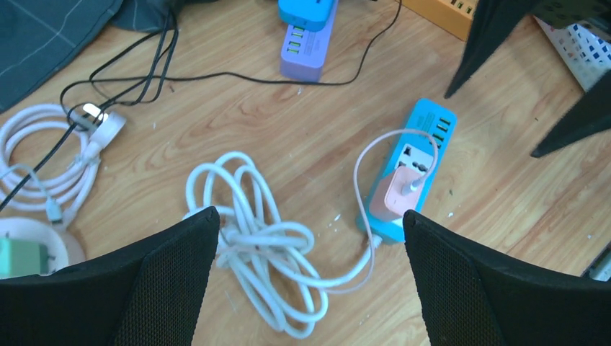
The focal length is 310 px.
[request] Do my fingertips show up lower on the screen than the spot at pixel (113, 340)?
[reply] No.
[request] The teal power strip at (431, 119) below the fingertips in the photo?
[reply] No.
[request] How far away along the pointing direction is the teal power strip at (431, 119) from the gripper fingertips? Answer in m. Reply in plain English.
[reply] Estimated 0.184m.
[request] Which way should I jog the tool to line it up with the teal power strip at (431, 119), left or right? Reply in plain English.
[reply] Should be right.
